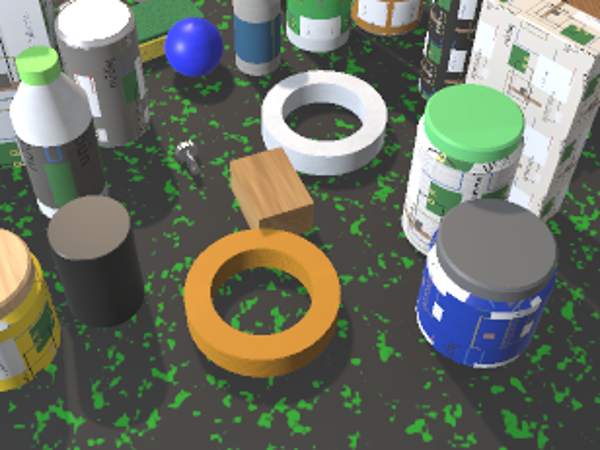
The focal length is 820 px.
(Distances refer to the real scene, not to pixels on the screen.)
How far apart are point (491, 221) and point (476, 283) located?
0.05 m

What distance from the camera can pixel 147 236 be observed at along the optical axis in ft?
2.19

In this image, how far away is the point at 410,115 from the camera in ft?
2.51

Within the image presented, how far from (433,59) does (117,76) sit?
11.00 inches

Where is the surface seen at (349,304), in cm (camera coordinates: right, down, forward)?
(3.7, 6.0, 63.3)

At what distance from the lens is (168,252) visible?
2.164 feet

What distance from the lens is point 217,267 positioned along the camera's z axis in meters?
0.62

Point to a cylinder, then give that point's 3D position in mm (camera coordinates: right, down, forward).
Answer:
[96, 260], at (-136, 23, 550)

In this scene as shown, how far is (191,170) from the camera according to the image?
70.0 centimetres

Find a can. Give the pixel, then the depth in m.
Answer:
[106, 65], 0.654 m

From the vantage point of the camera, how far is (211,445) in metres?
0.56

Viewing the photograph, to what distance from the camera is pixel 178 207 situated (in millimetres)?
689

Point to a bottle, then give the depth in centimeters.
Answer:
(258, 20), 74.4 centimeters

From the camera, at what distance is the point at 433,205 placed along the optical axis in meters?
0.61

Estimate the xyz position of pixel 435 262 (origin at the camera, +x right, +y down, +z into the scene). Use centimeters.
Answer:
(9.1, 2.4, 56.2)
